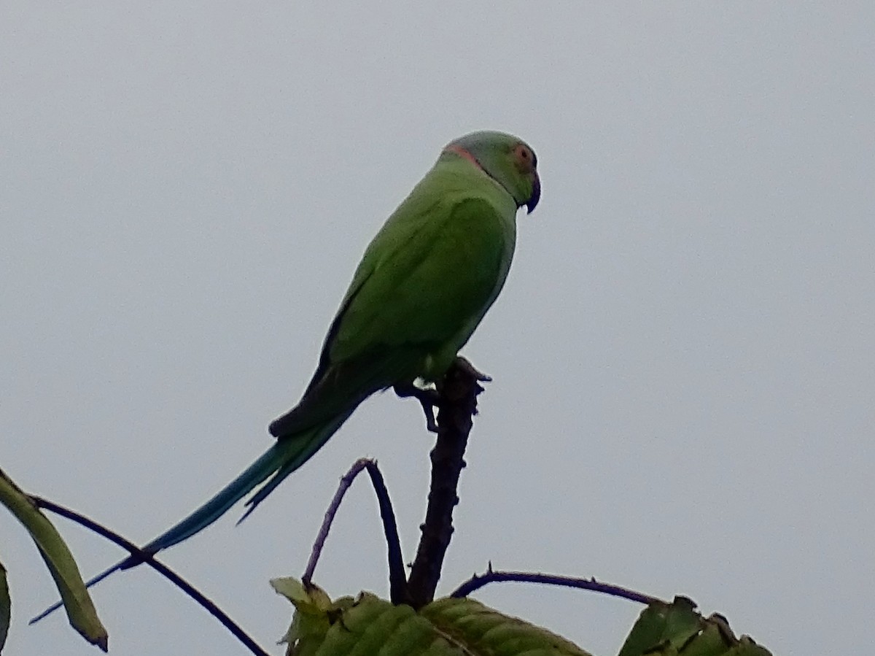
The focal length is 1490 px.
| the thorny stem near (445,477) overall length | 115 millimetres |
